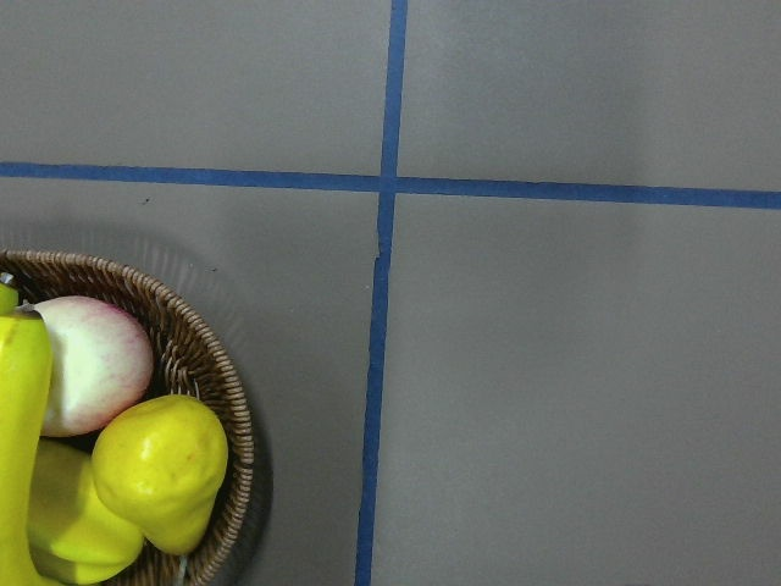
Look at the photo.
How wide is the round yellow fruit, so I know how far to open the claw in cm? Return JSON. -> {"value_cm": 7.1}
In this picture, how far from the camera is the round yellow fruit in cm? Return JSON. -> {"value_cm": 28.6}
